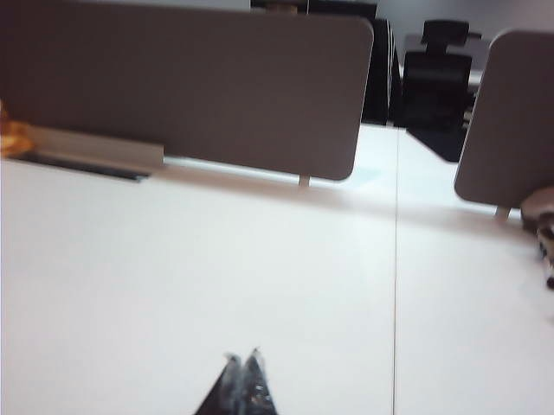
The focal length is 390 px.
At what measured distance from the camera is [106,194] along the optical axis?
0.75 meters

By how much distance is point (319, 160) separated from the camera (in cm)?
82.7

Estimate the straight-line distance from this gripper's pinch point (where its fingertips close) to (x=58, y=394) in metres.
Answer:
0.34

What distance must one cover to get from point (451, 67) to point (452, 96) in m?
0.20

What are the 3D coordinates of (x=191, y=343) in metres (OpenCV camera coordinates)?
(-0.095, 0.145, 0.416)

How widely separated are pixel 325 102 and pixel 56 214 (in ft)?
1.72

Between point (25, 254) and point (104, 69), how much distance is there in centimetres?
49.3

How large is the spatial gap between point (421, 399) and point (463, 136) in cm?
120.3

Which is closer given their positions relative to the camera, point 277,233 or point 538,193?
point 277,233

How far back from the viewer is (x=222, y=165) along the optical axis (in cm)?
94.2

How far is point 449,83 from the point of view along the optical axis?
274.5 centimetres

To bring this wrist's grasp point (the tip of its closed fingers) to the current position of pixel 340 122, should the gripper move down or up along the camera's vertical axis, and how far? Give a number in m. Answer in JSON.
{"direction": "up", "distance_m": 0.204}

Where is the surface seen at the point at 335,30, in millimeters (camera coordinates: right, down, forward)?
(97, -319, 716)

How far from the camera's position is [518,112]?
68.9 centimetres

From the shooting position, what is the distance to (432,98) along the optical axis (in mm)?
2844

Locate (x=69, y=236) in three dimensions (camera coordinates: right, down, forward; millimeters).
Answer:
(-322, 46, 601)

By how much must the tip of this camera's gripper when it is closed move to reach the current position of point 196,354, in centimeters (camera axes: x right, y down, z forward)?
(-7.8, 11.4, 30.8)

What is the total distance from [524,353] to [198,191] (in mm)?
592

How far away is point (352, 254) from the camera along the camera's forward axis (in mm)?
606

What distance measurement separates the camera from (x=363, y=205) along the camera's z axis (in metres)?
0.78

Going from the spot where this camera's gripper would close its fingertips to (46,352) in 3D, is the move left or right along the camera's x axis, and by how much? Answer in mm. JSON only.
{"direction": "left", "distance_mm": 225}

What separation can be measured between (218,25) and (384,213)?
1.593 ft

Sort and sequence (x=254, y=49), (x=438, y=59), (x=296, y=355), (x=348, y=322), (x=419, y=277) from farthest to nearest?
1. (x=438, y=59)
2. (x=254, y=49)
3. (x=419, y=277)
4. (x=348, y=322)
5. (x=296, y=355)

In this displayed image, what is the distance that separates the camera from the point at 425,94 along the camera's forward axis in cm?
285.0

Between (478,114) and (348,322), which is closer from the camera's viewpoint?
(348,322)

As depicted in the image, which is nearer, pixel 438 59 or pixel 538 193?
pixel 538 193

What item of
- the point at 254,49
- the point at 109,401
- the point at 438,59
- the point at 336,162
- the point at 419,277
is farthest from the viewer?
the point at 438,59
